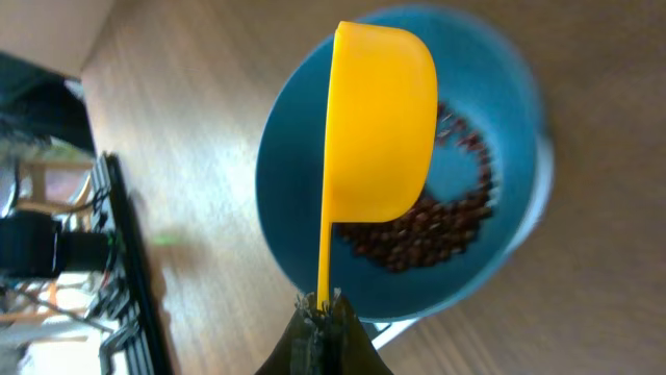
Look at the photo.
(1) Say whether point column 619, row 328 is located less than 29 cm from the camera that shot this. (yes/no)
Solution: Yes
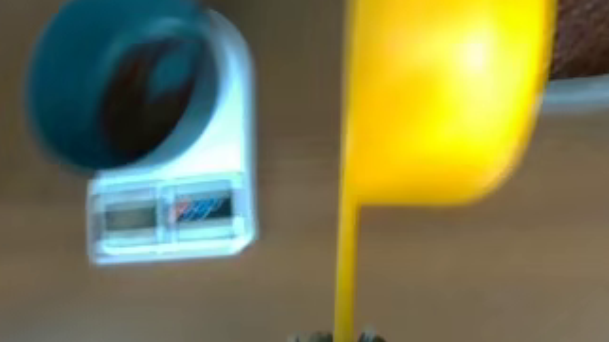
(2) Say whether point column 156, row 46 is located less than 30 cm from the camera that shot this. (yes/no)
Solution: No
